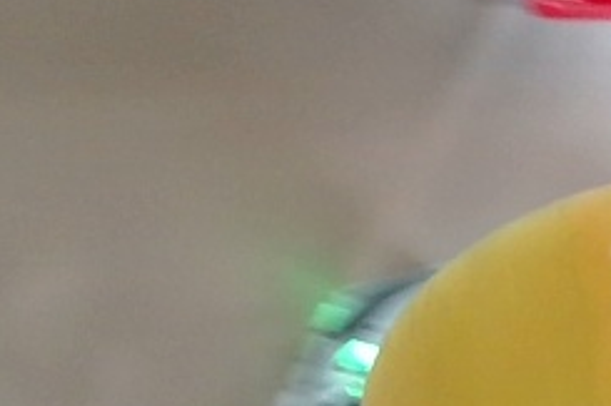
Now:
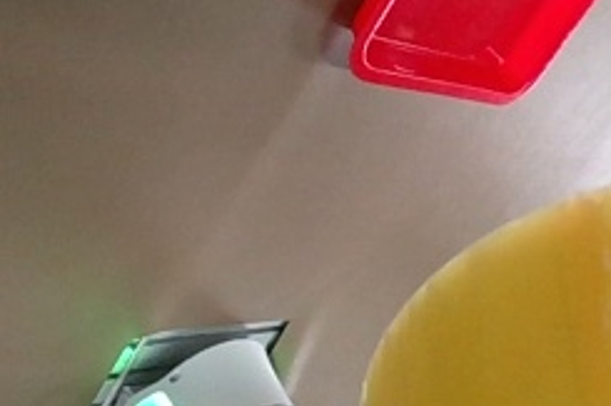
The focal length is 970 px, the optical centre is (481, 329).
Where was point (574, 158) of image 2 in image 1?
out of view
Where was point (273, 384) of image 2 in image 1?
hidden
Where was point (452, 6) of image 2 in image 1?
out of view
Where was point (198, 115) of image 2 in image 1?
[386, 73]
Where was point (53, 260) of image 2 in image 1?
[265, 228]
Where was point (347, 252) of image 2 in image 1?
[519, 187]
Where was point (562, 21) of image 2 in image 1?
out of view
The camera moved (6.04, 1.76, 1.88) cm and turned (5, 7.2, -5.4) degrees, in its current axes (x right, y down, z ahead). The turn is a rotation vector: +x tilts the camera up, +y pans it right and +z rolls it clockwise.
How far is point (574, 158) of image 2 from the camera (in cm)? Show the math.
Same point in image 1: out of view, so can't triangulate
Depth by eye ≈ 122.6 cm
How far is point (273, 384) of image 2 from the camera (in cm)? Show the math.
Same point in image 1: hidden, so can't triangulate
Depth by eye ≈ 97.1 cm
